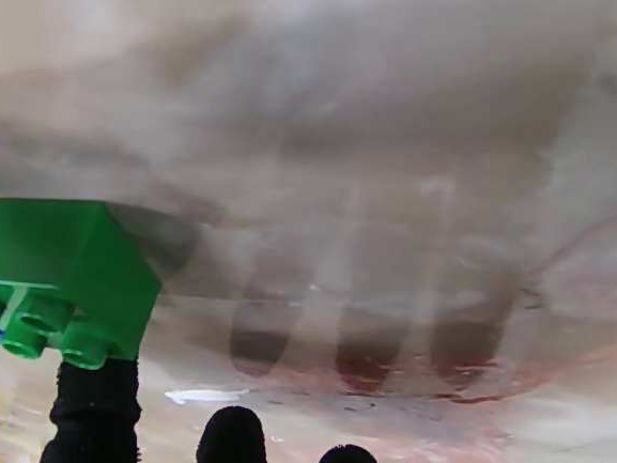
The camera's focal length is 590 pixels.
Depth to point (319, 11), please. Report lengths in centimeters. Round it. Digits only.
7
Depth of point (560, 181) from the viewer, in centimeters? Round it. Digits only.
9
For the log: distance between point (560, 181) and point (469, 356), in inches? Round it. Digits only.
2
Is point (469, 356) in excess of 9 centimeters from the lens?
yes
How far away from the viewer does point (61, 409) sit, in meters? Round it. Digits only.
0.12
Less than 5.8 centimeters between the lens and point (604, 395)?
no
